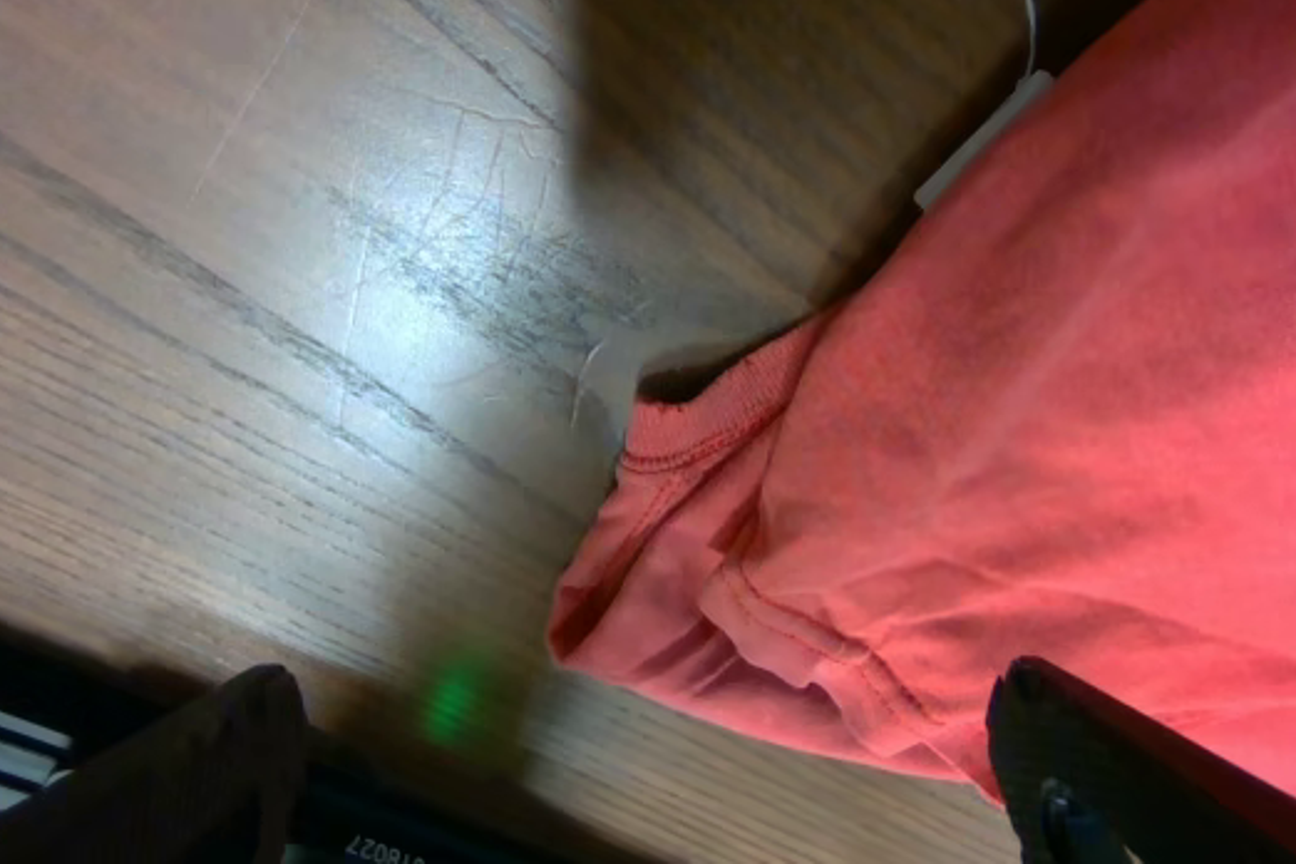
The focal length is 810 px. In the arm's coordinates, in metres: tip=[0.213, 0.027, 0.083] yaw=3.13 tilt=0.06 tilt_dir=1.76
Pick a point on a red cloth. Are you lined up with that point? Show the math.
Red cloth: at (1076, 458)
Spot straight below the gripper: (640, 355)
Gap right in the image ≈ 0.090 m
Gap up in the image ≈ -0.012 m
Image right, in the arm's axes = (cos(yaw), sin(yaw)) = (cos(3.13), sin(3.13)) = (-1.000, 0.012)
Image up, in the arm's axes = (-sin(yaw), cos(yaw)) = (-0.012, -1.000)
Move = gap right × image right + gap up × image up = 0.090 × (-1.000, 0.012) + (-0.012) × (-0.012, -1.000) = (-0.090, 0.013) m
Goal = tip + move = (0.213, 0.027) + (-0.090, 0.013) = (0.123, 0.040) m
Length of the move = √((-0.090)² + 0.013²) = 0.091 m
Lined up (within 0.02 m)? 0.091 ≥ 0.02, so no
